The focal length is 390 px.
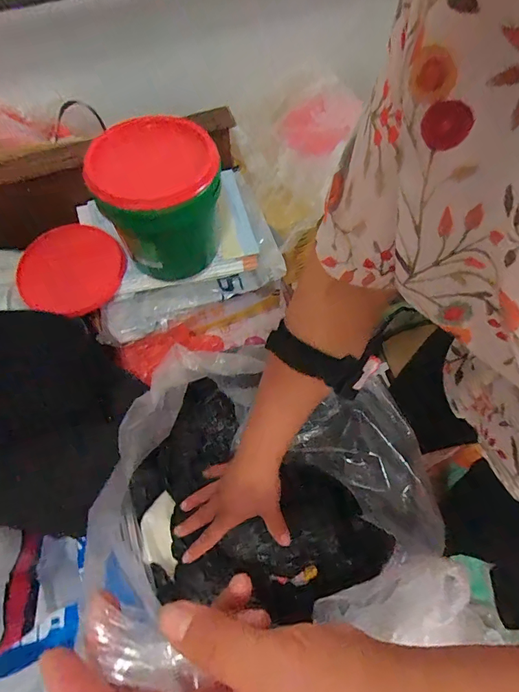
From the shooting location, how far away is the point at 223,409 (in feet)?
2.041

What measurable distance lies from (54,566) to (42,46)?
868 millimetres

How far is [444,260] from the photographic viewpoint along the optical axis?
25.7cm

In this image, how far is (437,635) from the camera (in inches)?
15.33

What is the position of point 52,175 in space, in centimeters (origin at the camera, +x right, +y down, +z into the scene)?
(-36.5, -29.9, 67.4)

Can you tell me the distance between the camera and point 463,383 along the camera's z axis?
1.345ft

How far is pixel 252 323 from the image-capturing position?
815mm

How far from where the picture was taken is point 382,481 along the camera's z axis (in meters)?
0.452

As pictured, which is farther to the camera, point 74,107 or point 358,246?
point 74,107

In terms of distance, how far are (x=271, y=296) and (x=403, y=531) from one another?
18.96 inches

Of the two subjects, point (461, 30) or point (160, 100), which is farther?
point (160, 100)

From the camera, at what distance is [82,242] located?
2.339ft

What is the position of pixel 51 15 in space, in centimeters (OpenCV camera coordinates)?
(-31.9, -50.8, 58.9)

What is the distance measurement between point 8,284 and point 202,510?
53.1 centimetres

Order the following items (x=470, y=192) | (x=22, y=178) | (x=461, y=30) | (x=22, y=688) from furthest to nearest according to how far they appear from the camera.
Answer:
(x=22, y=178), (x=22, y=688), (x=470, y=192), (x=461, y=30)

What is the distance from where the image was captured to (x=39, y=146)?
67.1cm

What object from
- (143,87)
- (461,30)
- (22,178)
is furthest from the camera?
(143,87)

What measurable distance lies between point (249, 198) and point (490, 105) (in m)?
0.635

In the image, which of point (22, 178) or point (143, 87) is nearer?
point (22, 178)

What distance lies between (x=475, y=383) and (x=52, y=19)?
80.7 cm

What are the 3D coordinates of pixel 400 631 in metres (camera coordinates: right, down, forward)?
(0.150, 0.304, 0.411)

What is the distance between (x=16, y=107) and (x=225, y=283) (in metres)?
0.477

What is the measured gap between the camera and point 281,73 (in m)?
0.845
